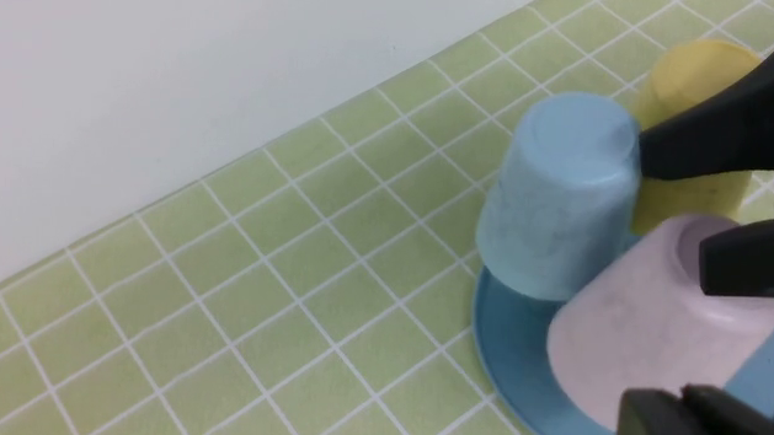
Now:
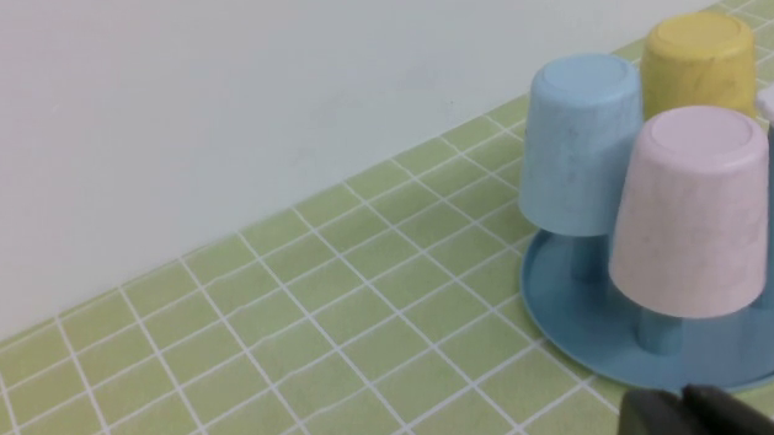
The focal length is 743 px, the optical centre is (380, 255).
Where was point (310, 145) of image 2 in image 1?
[227, 118]
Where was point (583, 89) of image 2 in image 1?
[578, 166]
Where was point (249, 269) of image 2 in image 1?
[156, 275]
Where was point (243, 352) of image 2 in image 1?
[155, 394]
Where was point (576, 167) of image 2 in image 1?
[556, 243]
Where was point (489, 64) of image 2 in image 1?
[440, 8]
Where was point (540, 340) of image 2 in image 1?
[492, 396]
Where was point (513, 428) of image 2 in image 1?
out of view
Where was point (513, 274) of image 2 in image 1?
[463, 299]
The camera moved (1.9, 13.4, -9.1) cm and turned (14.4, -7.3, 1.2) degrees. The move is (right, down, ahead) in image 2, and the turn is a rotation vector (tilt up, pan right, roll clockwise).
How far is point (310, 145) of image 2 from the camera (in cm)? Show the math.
In image 1: (227, 118)
Lens distortion: small
With the camera's turn undone = (227, 118) rotated by (-14.4, 7.3, -1.2) degrees = (325, 309)
Shift in y = 309 - 145 = 164 px
Pixels from centre = 309 - 255 = 54 px
Depth = (focal length × move down - pixels from centre × move ahead) / shift = (743 × 13.4 - 54 × (-9.1)) / 164 = (9956.2 - (-491.4)) / 164 = 10447.6 / 164 = 63.7 cm
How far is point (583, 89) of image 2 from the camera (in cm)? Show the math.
In image 1: (578, 166)
Lens distortion: small
With the camera's turn undone = (578, 166) rotated by (-14.4, 7.3, -1.2) degrees = (684, 349)
Shift in y = 349 - 89 = 260 px
Pixels from centre = 349 - 255 = 94 px
Depth = (focal length × move down - pixels from centre × move ahead) / shift = (743 × 13.4 - 94 × (-9.1)) / 260 = (9956.2 - (-855.4)) / 260 = 10811.6 / 260 = 41.6 cm
